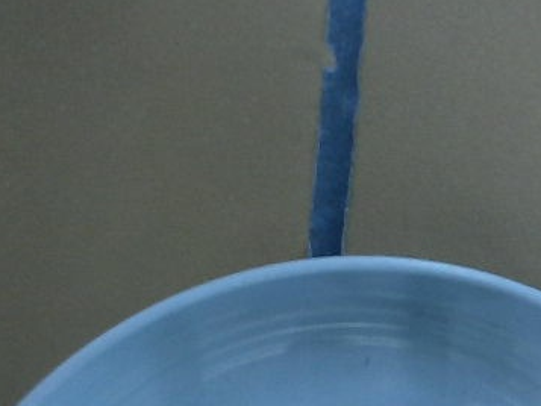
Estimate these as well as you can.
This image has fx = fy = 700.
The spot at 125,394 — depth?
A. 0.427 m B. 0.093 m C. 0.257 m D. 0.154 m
D
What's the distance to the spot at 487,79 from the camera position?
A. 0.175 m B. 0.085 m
A
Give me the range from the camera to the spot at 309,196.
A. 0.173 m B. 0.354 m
A
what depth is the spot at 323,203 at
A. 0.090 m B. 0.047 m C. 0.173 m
C
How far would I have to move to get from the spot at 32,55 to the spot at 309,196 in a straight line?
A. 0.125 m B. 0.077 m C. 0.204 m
B
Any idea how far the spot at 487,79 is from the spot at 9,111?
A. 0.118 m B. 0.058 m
A
